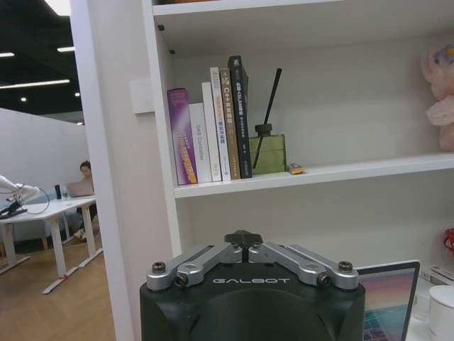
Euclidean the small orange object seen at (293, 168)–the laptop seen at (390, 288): 29cm
